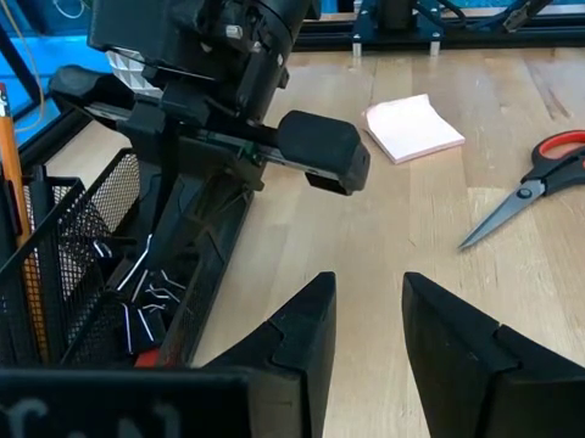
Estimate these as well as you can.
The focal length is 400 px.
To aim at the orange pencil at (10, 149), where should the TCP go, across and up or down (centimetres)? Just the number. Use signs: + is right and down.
[-17.8, -2.2]
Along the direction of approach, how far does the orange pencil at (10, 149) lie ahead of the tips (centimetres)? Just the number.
11.2
